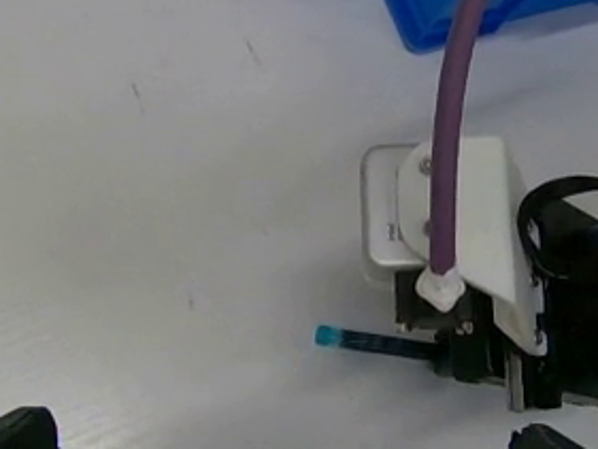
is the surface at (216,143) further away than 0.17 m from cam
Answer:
Yes
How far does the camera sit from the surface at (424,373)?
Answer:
0.403 m
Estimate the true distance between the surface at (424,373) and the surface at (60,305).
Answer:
0.174 m
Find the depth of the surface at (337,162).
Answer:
0.427 m
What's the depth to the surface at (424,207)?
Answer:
0.252 m
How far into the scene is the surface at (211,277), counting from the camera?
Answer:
0.390 m
